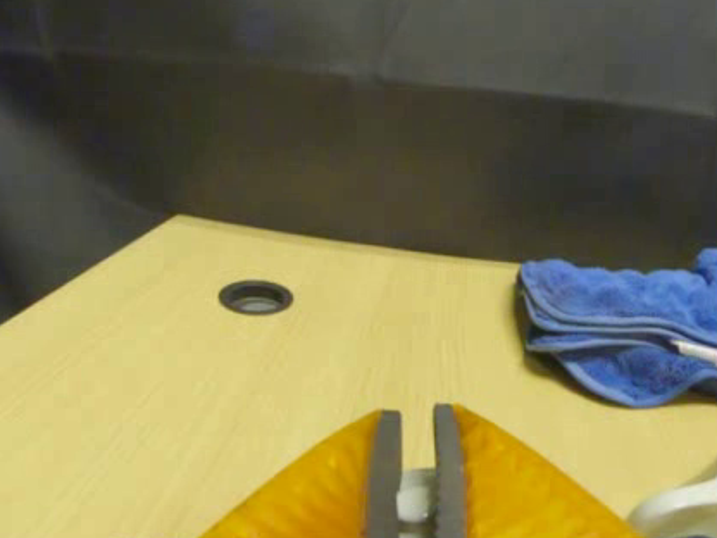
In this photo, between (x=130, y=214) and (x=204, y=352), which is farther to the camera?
(x=130, y=214)

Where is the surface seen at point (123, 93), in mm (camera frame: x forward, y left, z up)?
(504, 247, 192)

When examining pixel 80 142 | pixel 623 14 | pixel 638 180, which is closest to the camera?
pixel 623 14

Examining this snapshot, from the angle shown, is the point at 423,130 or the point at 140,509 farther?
the point at 423,130

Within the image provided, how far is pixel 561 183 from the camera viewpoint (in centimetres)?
48.3

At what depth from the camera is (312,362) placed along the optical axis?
1.178 ft

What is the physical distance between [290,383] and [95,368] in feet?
0.40

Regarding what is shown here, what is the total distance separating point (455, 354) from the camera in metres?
0.38

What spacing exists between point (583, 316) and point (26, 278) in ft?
2.06

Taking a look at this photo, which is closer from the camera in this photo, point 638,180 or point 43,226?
point 638,180

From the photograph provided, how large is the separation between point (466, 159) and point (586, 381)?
0.26 m

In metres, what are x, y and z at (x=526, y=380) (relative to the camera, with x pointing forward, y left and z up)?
(0.356, -0.111, -0.089)

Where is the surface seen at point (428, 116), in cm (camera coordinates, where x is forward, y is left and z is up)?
(47.2, -6.2, 15.4)

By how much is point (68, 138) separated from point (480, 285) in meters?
0.47

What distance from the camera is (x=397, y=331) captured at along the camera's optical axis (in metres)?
0.41

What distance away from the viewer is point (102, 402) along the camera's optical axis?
0.916ft

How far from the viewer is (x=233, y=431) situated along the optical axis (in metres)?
0.28

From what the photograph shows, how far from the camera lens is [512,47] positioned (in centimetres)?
42.7

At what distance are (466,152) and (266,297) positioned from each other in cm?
23.0

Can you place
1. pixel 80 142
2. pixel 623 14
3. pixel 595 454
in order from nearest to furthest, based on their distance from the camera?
pixel 595 454
pixel 623 14
pixel 80 142

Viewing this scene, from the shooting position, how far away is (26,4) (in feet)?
1.45

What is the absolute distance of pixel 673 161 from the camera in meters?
0.45

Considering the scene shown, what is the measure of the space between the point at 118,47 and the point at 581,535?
0.56 m
